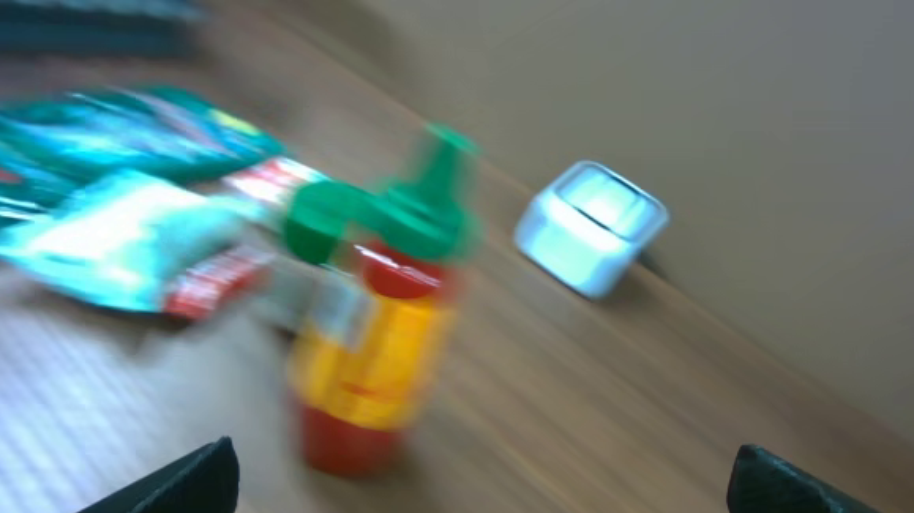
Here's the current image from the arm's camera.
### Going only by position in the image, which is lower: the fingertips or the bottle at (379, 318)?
The fingertips

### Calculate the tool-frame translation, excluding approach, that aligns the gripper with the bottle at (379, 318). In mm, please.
43 millimetres to the left, 28 millimetres down

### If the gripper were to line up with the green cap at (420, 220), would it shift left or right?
Left

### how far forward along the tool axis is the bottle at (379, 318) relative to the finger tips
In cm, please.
11.1 centimetres

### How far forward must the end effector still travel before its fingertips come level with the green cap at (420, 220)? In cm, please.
11.6 centimetres

